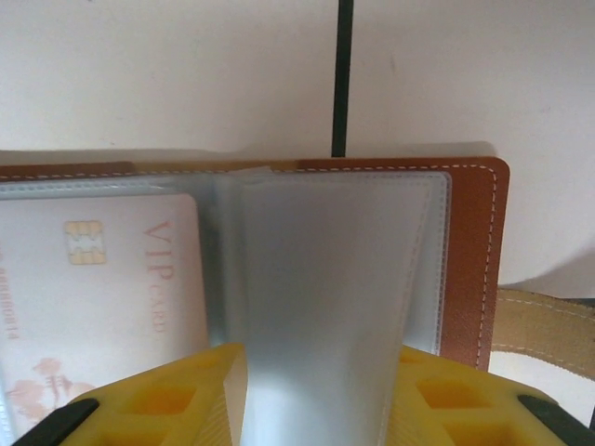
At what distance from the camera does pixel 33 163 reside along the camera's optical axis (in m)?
0.10

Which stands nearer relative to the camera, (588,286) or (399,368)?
(399,368)

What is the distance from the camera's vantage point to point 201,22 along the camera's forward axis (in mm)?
91

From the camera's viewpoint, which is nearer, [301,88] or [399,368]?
[399,368]

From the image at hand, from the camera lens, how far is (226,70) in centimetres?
9.4

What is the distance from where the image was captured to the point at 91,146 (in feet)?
0.32

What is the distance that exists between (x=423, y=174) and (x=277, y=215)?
0.04 m

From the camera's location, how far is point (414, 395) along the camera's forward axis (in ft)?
0.21

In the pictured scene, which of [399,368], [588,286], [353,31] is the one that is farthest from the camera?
[588,286]

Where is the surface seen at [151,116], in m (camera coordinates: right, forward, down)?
(-0.038, 0.096, -0.029)

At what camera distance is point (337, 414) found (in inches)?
3.64

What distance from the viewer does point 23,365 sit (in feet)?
0.33

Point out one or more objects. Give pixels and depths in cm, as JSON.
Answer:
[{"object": "pale VIP credit card", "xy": [102, 279], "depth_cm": 9.5}]

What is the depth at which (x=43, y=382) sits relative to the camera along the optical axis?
10.1 cm

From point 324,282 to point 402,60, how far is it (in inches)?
2.44

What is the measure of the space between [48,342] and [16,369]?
13mm

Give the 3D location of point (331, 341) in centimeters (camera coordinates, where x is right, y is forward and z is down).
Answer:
(0.8, 9.1, 2.8)
